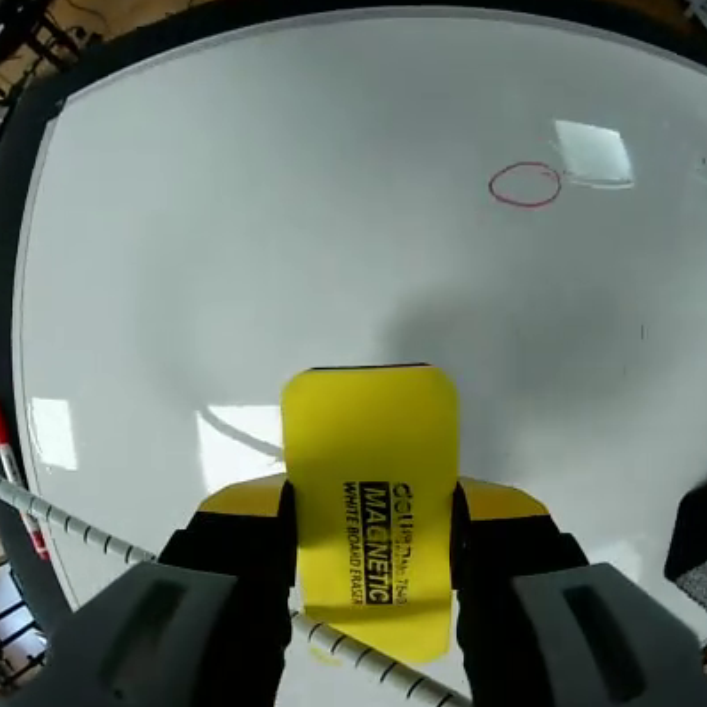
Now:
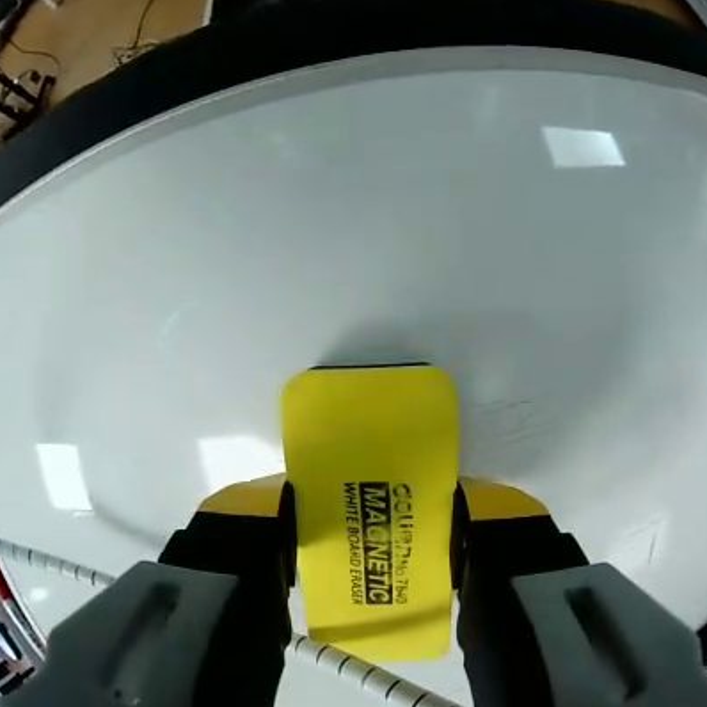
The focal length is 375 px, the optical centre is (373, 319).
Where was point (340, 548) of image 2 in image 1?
moved
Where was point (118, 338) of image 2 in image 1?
[256, 128]
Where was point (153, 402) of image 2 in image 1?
[278, 164]
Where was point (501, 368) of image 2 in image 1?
[515, 160]
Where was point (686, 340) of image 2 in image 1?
[639, 180]
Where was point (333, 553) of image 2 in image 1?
moved
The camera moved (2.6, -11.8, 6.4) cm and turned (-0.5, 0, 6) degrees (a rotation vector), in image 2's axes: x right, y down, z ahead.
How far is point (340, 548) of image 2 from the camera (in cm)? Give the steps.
Same point in image 1: it moved, so can't triangulate
Depth by eye ≈ 8.8 cm
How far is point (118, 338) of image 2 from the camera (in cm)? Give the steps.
Same point in image 1: (256, 128)
Lens distortion: too large to triangulate
Depth by eye ≈ 13.4 cm
